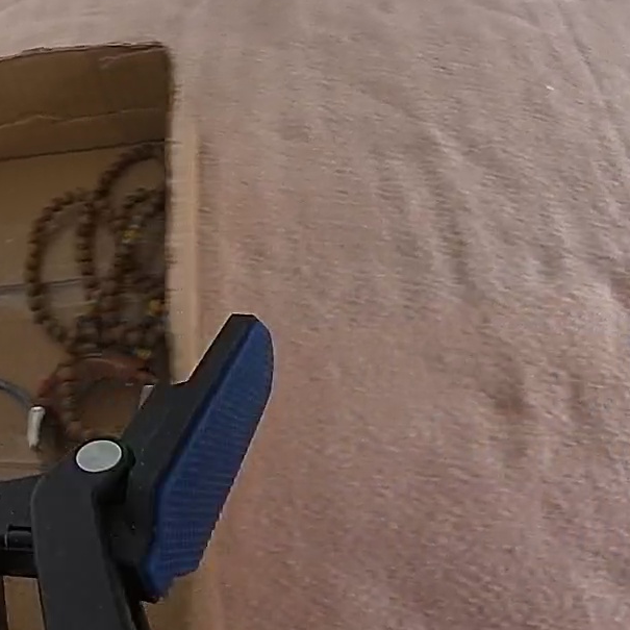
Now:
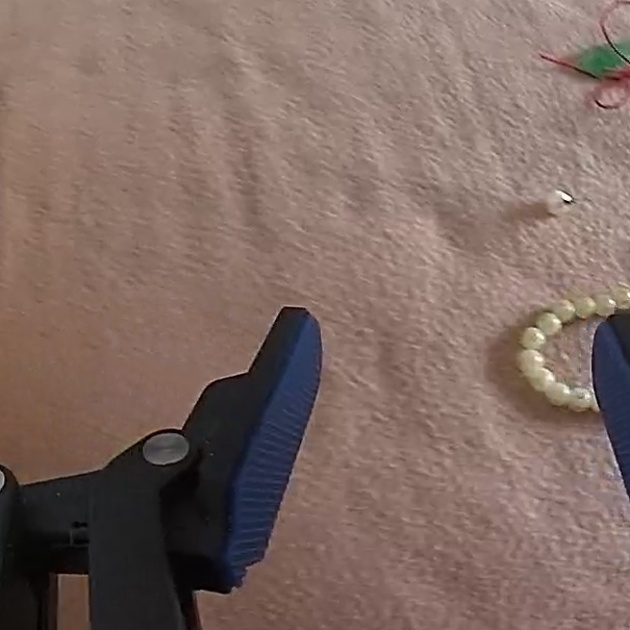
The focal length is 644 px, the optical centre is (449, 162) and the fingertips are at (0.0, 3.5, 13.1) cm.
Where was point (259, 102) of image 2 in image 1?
[460, 179]
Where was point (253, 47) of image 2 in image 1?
[448, 129]
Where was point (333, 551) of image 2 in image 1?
[528, 551]
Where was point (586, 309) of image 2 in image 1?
out of view
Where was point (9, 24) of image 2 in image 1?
[204, 84]
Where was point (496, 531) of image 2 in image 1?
out of view
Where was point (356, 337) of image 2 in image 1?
[551, 378]
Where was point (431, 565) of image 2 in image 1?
[606, 563]
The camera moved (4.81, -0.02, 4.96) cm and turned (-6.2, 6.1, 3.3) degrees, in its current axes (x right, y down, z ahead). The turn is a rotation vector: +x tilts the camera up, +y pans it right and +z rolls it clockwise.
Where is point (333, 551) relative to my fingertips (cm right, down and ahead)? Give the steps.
Same point in image 1: (528, 551)
Lens distortion: too large to triangulate
Depth by eye ≈ 16.4 cm
Right of the camera ≈ -3.5 cm
Down from the camera ≈ 11.6 cm
Offset = (right, down, depth) - fingertips = (-3.5, 11.6, 16.4) - (0.0, 3.5, 13.1) = (-3.5, 8.1, 3.3) cm
If I closed now, would that point be between the fingertips? no
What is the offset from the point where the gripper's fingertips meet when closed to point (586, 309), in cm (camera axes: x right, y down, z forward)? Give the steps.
Same point in image 1: out of view, so can't triangulate
Depth by eye ≈ 21.3 cm
Right of the camera ≈ 4.7 cm
Down from the camera ≈ 5.1 cm
Offset = (right, down, depth) - fingertips = (4.7, 5.1, 21.3) - (0.0, 3.5, 13.1) = (4.7, 1.6, 8.2) cm
If I closed now, would that point be between the fingertips? no
